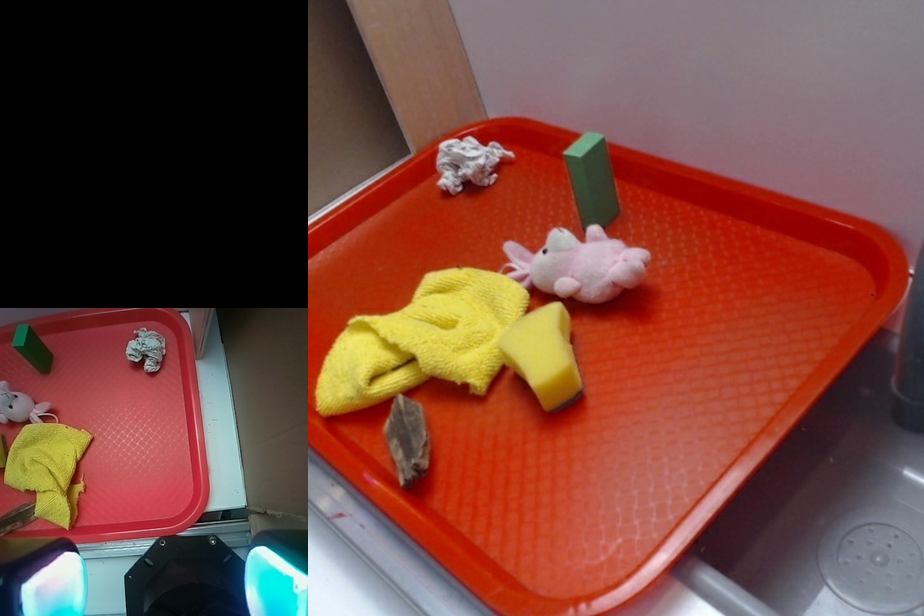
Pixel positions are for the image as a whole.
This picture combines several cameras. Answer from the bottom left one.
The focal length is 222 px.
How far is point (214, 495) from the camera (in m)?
0.30
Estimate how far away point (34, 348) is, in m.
0.28
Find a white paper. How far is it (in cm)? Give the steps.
Location: (145, 350)
Opposite edges: (129, 341), (162, 357)
Apparent size = sqrt((162 - 129)^2 + (357 - 341)^2) = 37 px
True size ≈ 4.9 cm
Depth = focal length * true size / apparent size = 222 * 4.9 / 37 = 29.4 cm
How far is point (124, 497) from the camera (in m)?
0.30
